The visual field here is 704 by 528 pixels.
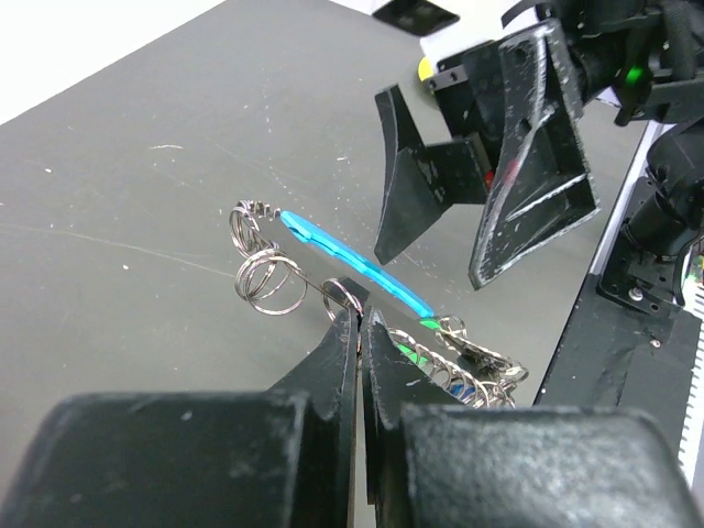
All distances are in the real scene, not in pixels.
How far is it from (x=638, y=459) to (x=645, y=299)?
0.481m

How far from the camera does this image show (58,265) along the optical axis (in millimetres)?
434

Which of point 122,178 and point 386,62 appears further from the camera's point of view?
point 386,62

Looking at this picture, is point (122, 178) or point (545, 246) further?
point (122, 178)

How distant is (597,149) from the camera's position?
567mm

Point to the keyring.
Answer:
(263, 275)

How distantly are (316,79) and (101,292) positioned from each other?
41.1cm

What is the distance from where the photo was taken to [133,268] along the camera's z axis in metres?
0.435

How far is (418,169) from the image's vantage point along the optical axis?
1.011ft

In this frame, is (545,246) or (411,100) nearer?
(545,246)

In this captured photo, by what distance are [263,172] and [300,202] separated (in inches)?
2.69

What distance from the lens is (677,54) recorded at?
25.7cm

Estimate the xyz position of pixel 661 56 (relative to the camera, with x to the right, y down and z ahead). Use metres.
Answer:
(0.188, -0.129, 0.263)

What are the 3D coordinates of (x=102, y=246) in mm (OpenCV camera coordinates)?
(-268, -19, 448)

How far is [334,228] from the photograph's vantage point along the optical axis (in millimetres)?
475

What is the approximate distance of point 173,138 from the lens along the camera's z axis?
54.7cm

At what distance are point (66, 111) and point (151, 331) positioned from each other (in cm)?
37.3

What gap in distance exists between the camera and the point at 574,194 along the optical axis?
229 millimetres

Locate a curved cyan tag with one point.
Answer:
(352, 262)
